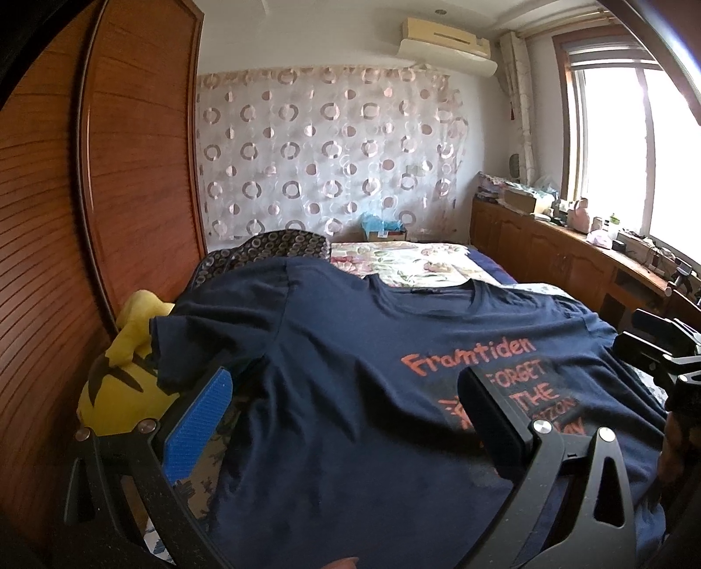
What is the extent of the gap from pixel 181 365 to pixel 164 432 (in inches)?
6.58

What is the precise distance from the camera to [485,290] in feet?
1.434

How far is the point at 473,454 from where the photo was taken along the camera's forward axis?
17.9 cm

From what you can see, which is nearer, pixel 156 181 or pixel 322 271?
pixel 322 271

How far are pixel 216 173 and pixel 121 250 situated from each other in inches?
57.59

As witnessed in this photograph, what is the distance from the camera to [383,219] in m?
2.081

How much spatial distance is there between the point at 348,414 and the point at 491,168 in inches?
97.24

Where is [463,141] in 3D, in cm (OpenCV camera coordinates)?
(99.2, -127.3, 181.6)

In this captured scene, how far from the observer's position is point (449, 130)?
1.770 metres

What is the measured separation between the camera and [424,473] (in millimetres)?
172

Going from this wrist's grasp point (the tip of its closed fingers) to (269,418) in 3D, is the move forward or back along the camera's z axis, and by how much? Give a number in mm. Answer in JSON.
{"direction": "forward", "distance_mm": 62}

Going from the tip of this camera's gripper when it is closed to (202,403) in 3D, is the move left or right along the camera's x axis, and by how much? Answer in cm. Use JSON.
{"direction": "left", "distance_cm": 4.9}

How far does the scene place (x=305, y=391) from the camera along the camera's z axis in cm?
21.7

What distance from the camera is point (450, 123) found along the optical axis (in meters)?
1.742

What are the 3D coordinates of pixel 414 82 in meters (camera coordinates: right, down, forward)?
(0.551, -1.662, 1.578)

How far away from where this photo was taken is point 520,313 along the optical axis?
0.378 meters

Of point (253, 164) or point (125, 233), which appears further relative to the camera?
point (253, 164)

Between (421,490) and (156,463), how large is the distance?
18.6 centimetres

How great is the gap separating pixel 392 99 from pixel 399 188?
0.741m

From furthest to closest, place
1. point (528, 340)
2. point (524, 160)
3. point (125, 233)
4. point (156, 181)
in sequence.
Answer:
point (524, 160) → point (156, 181) → point (125, 233) → point (528, 340)

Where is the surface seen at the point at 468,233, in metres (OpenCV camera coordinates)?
(1.099, -0.549, 2.174)

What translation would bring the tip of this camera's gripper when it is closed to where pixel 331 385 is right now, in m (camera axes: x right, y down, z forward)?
(-0.011, 0.046, 0.101)

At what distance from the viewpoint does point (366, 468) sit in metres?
0.179

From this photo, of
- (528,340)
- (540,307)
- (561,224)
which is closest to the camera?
(528,340)

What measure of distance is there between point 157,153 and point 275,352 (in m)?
0.949

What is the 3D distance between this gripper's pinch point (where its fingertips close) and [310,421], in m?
0.104

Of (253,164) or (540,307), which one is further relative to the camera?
(253,164)
